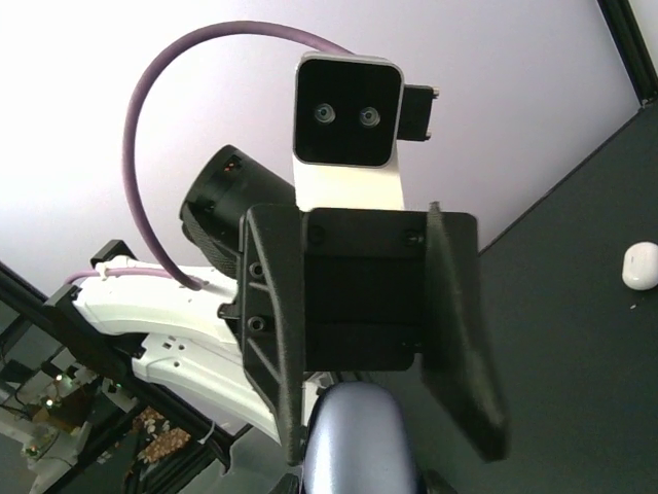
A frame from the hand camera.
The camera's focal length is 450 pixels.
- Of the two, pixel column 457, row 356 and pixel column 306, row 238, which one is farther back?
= pixel column 306, row 238
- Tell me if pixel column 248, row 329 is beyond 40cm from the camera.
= no
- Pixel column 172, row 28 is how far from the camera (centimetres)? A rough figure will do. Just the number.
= 61
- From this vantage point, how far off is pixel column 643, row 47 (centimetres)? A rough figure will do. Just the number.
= 75
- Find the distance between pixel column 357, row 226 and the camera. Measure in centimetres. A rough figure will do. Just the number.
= 18
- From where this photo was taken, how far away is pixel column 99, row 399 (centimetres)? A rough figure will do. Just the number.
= 134
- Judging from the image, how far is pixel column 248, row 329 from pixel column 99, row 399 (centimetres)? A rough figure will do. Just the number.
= 140
